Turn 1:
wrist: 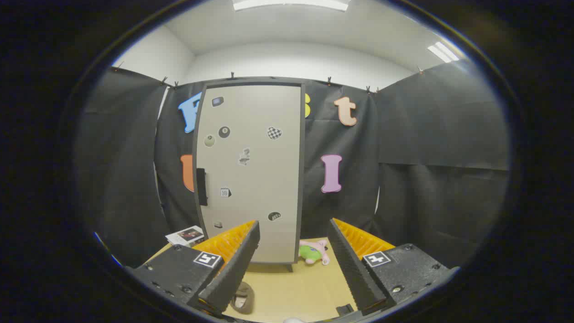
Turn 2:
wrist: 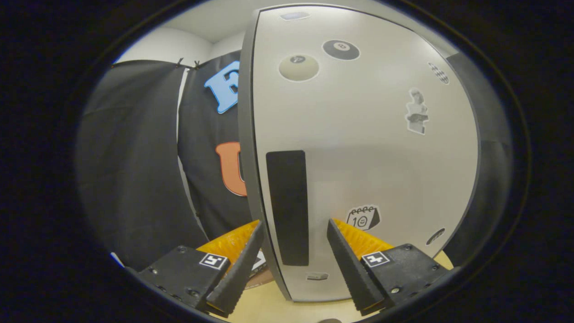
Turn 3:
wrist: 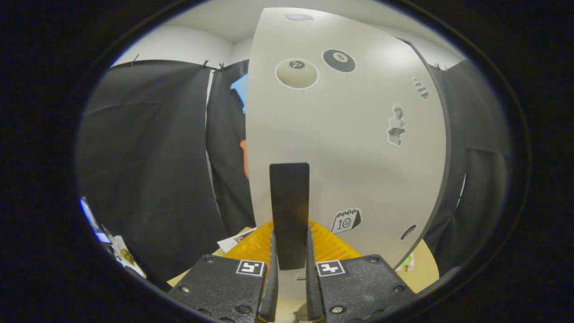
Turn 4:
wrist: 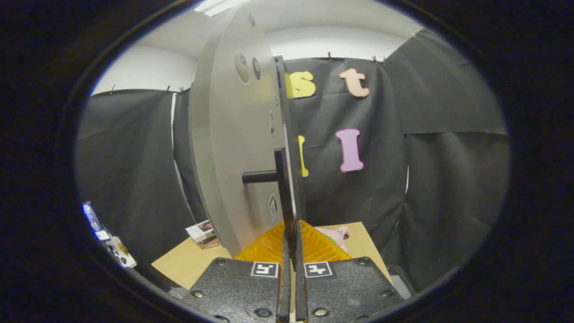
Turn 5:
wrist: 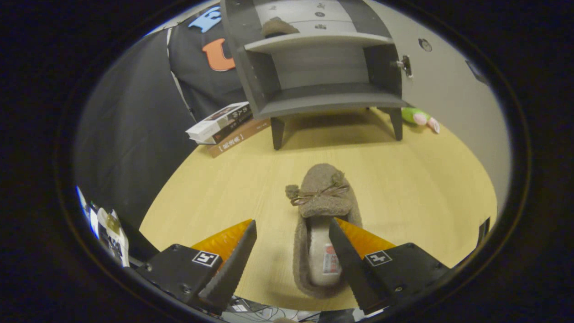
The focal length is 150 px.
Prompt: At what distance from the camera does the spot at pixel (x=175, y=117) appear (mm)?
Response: 716

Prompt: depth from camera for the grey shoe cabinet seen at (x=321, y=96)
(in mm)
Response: 325

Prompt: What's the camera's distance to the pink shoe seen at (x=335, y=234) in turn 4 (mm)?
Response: 604

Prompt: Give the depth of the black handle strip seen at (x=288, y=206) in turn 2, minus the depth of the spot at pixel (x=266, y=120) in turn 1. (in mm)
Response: -323

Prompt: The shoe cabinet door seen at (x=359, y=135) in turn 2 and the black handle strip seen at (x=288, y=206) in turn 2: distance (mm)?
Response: 107

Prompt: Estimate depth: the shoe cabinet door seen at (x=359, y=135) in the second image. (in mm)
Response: 126

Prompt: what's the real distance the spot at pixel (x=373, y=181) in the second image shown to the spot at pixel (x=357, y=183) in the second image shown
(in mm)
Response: 18

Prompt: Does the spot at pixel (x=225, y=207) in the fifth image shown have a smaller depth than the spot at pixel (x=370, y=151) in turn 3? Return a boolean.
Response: False

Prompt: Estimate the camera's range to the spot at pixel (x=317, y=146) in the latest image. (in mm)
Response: 390

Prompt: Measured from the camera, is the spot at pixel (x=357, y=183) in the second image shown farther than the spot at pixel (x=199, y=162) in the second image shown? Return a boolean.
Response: False

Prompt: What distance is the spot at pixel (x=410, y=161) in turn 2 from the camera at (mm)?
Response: 119

